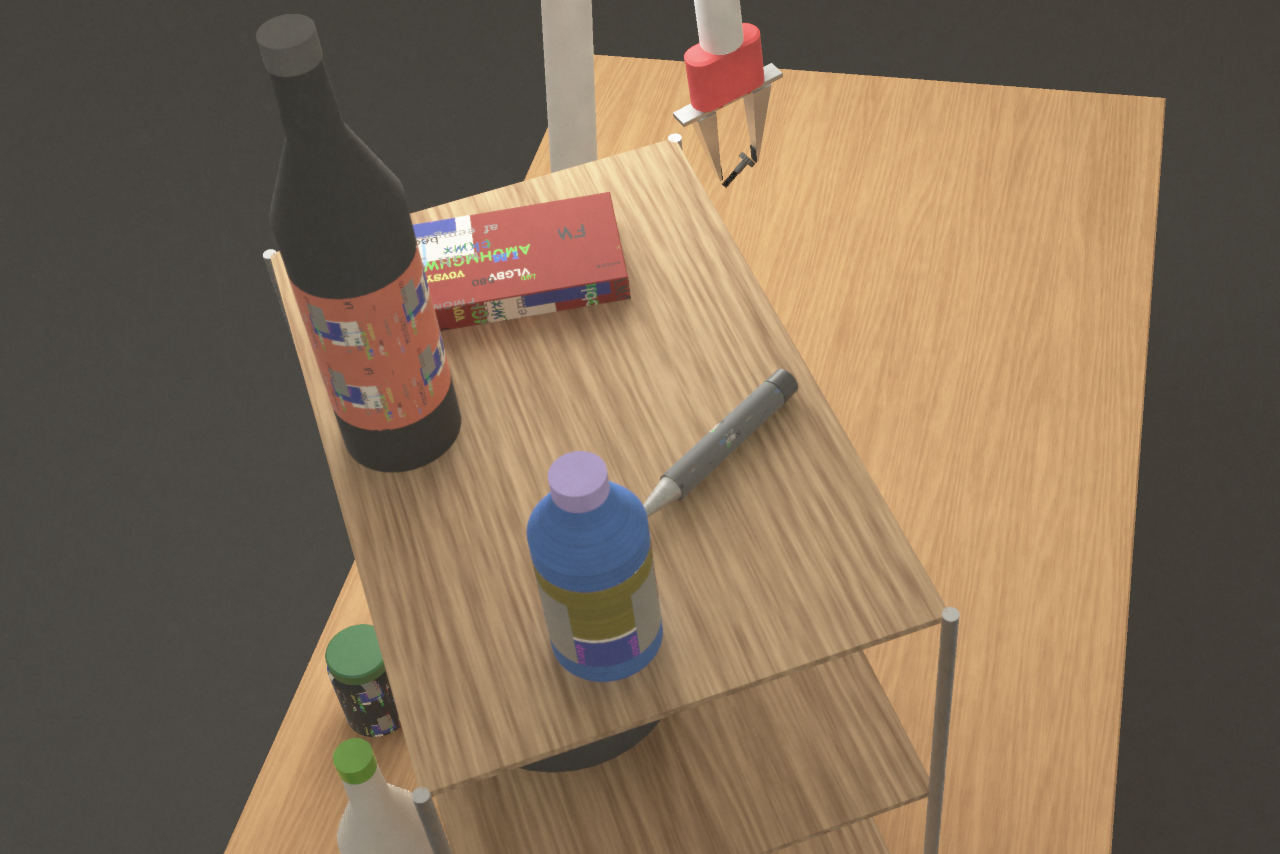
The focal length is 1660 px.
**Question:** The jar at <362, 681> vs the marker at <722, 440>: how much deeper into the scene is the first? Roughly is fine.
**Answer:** Roughly 0.53 metres.

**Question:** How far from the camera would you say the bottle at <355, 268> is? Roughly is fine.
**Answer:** Roughly 0.91 metres.

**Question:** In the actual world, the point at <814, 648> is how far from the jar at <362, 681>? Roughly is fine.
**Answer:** Roughly 0.71 metres.

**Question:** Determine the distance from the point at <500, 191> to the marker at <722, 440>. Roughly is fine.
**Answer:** Roughly 0.31 metres.

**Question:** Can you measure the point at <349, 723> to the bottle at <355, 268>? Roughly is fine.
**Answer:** Roughly 0.79 metres.

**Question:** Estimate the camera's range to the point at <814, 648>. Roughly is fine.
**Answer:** Roughly 0.92 metres.

